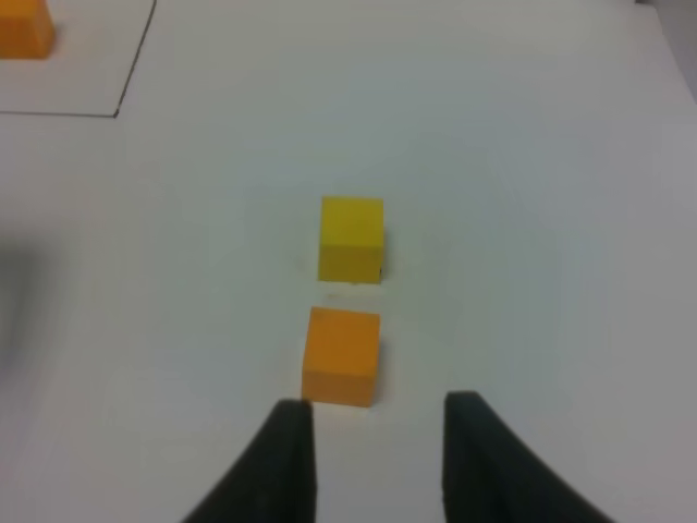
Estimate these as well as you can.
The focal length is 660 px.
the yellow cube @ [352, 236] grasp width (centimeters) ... 4.0
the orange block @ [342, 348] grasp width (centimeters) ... 3.9
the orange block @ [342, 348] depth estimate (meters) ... 0.366
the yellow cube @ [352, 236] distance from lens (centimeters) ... 41.5
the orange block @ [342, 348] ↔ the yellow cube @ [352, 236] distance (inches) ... 3.2
